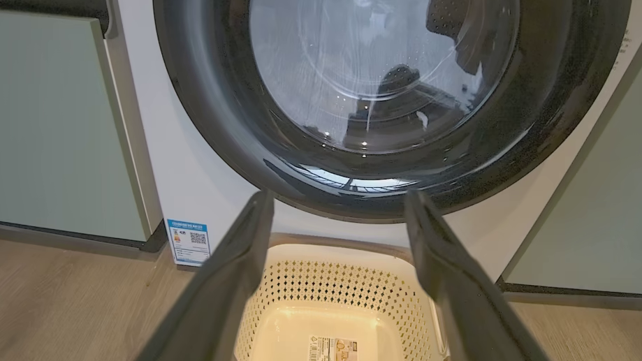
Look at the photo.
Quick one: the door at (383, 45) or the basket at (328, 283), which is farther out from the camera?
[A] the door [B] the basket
B

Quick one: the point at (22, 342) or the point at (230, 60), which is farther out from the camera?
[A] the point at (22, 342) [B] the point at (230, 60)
A

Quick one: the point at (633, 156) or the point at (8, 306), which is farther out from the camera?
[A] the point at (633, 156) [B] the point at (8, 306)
B

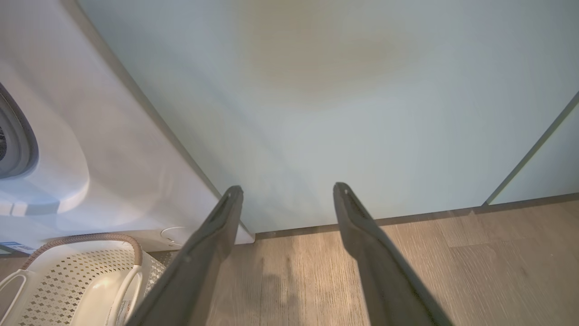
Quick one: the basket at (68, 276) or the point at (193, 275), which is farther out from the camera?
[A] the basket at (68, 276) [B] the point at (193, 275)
A

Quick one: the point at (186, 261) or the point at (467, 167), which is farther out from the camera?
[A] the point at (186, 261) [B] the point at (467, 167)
B

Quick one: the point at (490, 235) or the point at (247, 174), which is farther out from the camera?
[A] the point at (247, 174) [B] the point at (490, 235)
B

